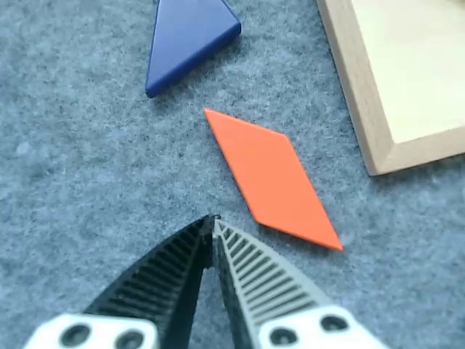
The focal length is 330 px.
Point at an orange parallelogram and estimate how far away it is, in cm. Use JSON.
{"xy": [272, 178], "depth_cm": 12.3}
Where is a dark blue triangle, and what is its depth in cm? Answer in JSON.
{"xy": [187, 36], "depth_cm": 12.7}
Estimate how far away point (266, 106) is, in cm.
13.3
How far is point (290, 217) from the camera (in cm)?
12.2
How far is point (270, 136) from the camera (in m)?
0.123
